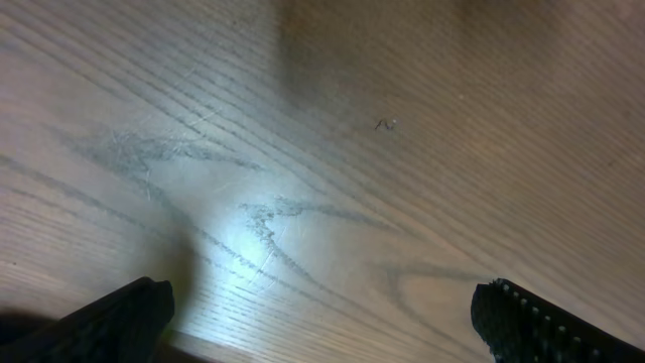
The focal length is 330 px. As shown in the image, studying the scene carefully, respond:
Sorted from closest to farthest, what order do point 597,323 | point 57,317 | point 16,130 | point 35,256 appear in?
point 16,130
point 35,256
point 57,317
point 597,323

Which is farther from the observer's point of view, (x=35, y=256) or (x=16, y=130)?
(x=35, y=256)

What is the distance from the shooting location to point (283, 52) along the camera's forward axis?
0.593 ft

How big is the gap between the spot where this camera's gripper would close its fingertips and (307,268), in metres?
0.153

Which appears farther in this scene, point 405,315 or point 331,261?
point 405,315

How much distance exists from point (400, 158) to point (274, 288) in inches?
5.34

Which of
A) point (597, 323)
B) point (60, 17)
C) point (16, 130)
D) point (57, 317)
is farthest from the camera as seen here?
point (597, 323)

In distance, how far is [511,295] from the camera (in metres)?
0.084

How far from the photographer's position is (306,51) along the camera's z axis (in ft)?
0.595

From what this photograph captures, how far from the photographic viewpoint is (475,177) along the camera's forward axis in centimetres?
22.4

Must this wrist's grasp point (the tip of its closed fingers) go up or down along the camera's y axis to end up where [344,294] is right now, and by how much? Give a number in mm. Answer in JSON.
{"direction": "down", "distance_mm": 55}

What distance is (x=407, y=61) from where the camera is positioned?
0.616 ft

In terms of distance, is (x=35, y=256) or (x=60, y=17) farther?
(x=35, y=256)

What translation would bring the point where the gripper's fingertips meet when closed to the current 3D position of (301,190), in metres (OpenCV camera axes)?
(-0.014, -0.029, 0.121)

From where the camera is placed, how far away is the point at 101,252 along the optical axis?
224 millimetres

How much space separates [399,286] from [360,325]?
0.162 feet

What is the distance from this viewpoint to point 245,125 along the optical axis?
0.642 feet

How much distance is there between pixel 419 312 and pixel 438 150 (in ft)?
0.468

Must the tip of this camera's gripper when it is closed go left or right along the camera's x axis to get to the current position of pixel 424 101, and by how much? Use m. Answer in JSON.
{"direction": "right", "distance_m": 0.062}

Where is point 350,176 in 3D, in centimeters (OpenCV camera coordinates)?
(1.7, -0.3, 21.6)

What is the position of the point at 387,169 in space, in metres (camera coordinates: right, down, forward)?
(0.041, -0.008, 0.216)

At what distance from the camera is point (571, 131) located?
0.215 m

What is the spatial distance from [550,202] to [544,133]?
0.184ft

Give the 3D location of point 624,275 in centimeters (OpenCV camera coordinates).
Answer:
(25.4, 7.9, 27.5)

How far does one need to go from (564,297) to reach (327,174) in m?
0.242

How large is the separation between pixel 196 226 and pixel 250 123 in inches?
3.24

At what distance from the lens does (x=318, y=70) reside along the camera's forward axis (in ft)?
0.610
